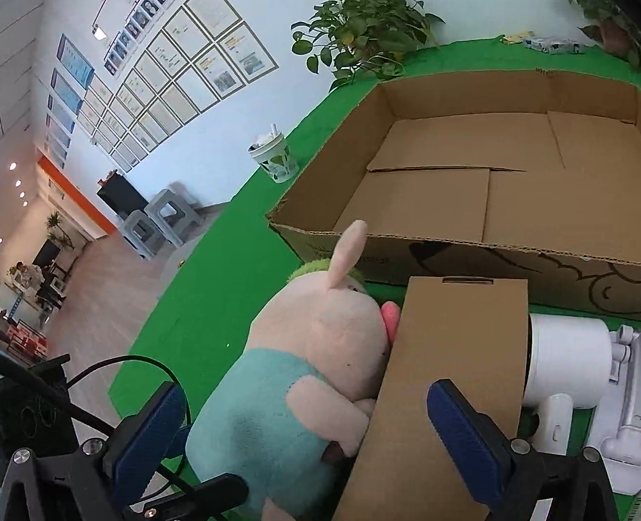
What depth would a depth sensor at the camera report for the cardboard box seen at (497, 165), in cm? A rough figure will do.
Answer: Around 29 cm.
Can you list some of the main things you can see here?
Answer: Plush toy, cardboard boxes, potted plant, cup, stools, framed papers
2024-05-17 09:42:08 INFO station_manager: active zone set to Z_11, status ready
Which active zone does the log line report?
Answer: Z_11
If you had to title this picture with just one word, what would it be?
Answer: Plushie
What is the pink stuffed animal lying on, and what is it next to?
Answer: It is lying on a green surface next to a cardboard box.
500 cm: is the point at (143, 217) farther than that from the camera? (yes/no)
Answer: No.
